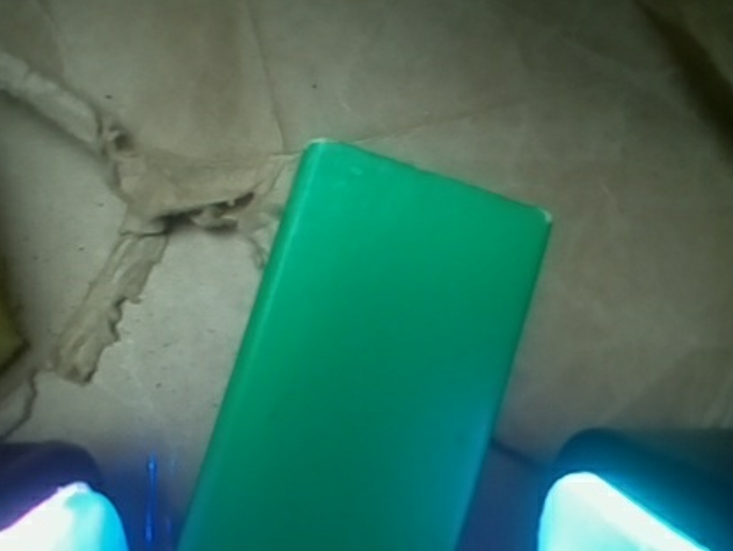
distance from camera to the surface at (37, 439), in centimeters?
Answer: 7.0 cm
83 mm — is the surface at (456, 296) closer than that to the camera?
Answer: Yes
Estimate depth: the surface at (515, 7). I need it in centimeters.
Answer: 8.9 cm
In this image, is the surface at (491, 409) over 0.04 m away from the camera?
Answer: Yes
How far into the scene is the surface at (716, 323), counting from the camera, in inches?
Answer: 3.3 in
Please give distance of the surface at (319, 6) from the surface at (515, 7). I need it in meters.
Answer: 0.030 m
